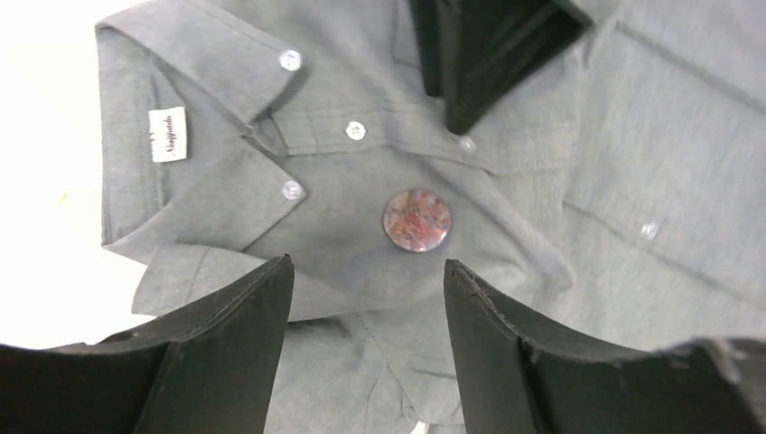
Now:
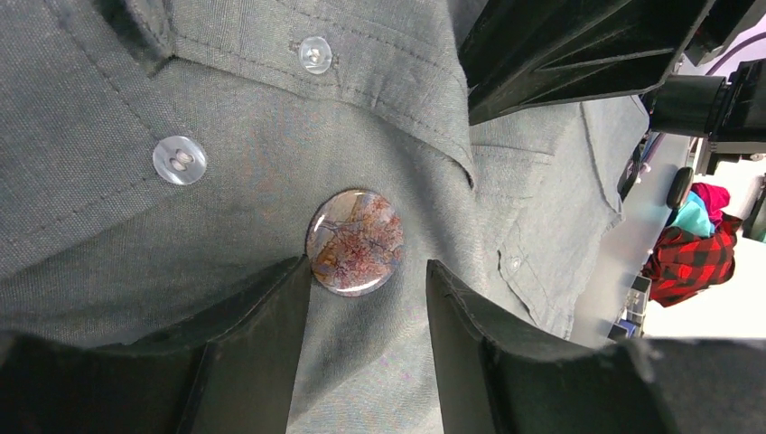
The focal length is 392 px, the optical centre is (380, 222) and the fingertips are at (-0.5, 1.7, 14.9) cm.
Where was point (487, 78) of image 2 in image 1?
[455, 97]
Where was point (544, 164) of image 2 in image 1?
[566, 128]
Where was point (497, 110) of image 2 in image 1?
[471, 115]
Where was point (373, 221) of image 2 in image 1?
[423, 204]
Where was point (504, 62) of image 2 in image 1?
[455, 83]
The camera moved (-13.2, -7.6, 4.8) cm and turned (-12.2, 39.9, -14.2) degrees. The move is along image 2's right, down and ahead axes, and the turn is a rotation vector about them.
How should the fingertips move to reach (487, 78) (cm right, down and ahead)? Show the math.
Same point in image 1: (455, 97)
Lens distortion: small
Without the rotation = (455, 97) rotated by (12.2, -39.9, 14.2) degrees = (207, -34)
Parallax in x = 207 - 487 = -280 px
Pixels from centre = 207 - 380 = -173 px
Depth = (focal length · move right - pixels from centre · move ahead) / parallax = (392 · (-13.2) - (-173) · 4.8) / (-280) = (-5174.4 - (-830.4)) / (-280) = -4344 / (-280) = 15.5 cm
Right of the camera = (x - centre x) · depth / focal length = (487 - 380) · 15.5 / 392 = 4.2 cm
Down from the camera = (y - centre y) · depth / focal length = (78 - 222) · 15.5 / 392 = -5.7 cm
From the fingertips = (right, down, depth) - fingertips = (4.2, -5.7, 15.5) - (-0.5, 1.7, 14.9) = (4.7, -7.4, 0.6) cm
Is that point where the fingertips would close? no
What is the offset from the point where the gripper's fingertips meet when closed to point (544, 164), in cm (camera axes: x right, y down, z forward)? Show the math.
Same point in image 1: (566, 128)
Lens distortion: small
Without the rotation = (566, 128) rotated by (12.2, -39.9, 14.2) degrees = (311, 59)
Parallax in x = 311 - 544 = -233 px
Pixels from centre = 311 - 380 = -69 px
Depth = (focal length · move right - pixels from centre · move ahead) / parallax = (392 · (-13.2) - (-69) · 4.8) / (-233) = (-5174.4 - (-331.2)) / (-233) = -4843.2 / (-233) = 20.8 cm
Right of the camera = (x - centre x) · depth / focal length = (544 - 380) · 20.8 / 392 = 8.7 cm
Down from the camera = (y - centre y) · depth / focal length = (164 - 222) · 20.8 / 392 = -3.1 cm
From the fingertips = (right, down, depth) - fingertips = (8.7, -3.1, 20.8) - (-0.5, 1.7, 14.9) = (9.2, -4.8, 5.9) cm
Is that point where the fingertips would close? no
